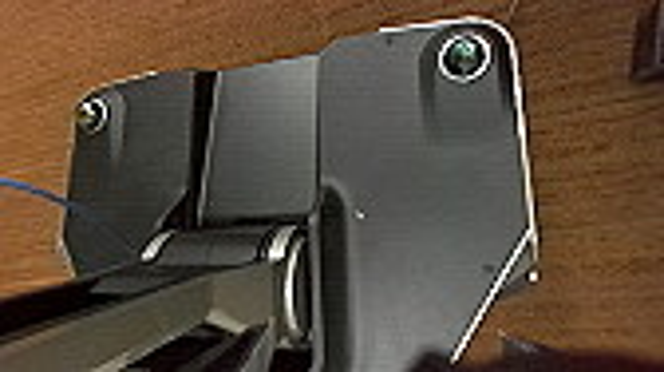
Depth reading at point (424, 215)? Answer in cm.
40.1 cm
Is it more than 29 cm from the camera to point (227, 132)? Write 1 for yes and 0 for no.
1
Report the depth value at point (108, 104). Answer in cm.
54.5 cm
How much distance separates the camera from point (219, 120)? Answer in cm.
52.3 cm
Report the depth value at point (84, 152). Answer in cm.
55.7 cm
